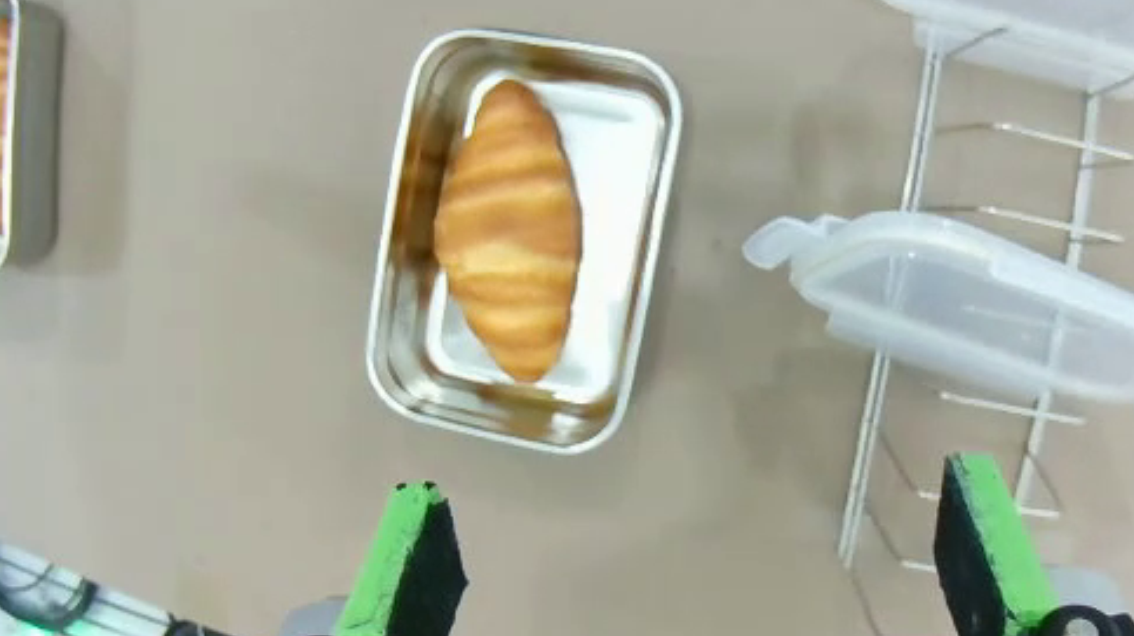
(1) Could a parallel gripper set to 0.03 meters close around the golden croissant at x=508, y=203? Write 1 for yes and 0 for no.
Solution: 0
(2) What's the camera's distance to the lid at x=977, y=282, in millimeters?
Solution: about 273 millimeters
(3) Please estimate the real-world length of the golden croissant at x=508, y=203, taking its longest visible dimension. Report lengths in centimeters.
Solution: about 14.1 centimeters
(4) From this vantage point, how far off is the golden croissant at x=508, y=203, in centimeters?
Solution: about 38.5 centimeters
